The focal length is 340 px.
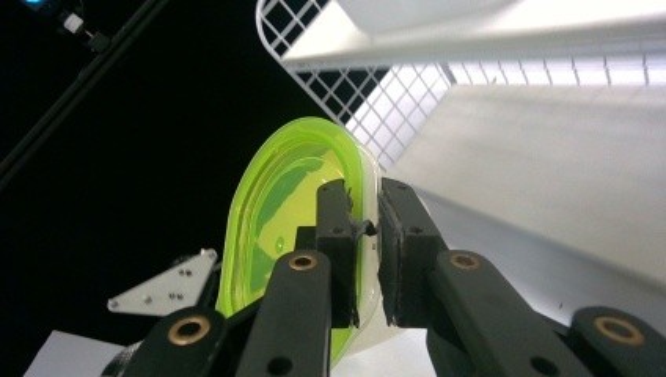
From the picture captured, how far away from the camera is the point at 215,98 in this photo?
3.526ft

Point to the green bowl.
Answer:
(283, 204)

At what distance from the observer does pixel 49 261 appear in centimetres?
100.9

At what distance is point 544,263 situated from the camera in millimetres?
264

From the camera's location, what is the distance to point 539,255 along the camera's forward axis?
0.269 metres

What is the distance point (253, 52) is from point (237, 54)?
1.98 inches

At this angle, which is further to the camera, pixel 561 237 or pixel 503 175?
pixel 503 175

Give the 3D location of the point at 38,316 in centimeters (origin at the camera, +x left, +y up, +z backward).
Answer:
(90.7, -39.7, -104.7)

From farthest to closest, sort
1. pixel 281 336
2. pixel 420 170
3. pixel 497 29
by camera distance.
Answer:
1. pixel 420 170
2. pixel 497 29
3. pixel 281 336

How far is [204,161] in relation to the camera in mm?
1116

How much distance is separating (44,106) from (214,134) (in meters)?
0.436

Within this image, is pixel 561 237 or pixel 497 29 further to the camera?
pixel 561 237

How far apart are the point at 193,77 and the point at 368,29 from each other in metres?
0.974

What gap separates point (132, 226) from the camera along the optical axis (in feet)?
3.547

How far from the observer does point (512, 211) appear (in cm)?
28.9

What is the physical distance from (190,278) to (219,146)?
2.872 ft

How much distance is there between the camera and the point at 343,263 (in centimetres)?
7.9

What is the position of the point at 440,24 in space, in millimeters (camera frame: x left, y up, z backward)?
(-51, 77, -159)
